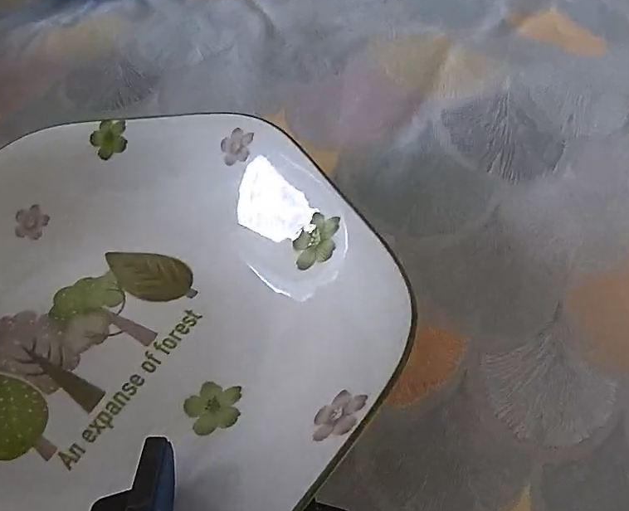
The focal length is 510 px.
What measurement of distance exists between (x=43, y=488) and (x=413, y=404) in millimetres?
127

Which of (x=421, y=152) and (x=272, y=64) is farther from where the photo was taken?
(x=272, y=64)

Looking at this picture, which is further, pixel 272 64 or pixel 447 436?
pixel 272 64

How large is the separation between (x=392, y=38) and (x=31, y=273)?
0.677 feet

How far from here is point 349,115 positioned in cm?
22.9

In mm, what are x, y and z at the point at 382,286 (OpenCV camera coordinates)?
(18, 8, 135)

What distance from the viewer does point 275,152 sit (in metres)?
0.152

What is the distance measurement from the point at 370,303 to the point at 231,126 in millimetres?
70

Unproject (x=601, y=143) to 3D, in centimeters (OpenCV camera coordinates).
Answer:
(14.1, -5.8, 21.7)

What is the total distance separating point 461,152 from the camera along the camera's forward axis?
21.7cm

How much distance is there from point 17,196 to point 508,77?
0.745 feet

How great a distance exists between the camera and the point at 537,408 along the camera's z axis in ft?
0.555

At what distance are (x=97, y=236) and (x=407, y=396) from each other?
12.0 centimetres

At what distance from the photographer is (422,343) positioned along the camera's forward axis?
182 mm

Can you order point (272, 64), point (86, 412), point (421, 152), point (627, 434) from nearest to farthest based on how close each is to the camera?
point (86, 412)
point (627, 434)
point (421, 152)
point (272, 64)

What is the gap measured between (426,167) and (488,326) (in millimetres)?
72

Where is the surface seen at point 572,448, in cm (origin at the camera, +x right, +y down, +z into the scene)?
(9.8, 6.5, 16.2)

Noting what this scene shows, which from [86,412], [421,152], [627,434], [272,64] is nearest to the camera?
[86,412]

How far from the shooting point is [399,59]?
244mm

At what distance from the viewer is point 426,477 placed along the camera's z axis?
16.2cm

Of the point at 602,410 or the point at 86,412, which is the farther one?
the point at 602,410

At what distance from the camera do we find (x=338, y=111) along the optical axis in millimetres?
230

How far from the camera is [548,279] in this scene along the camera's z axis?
0.622ft
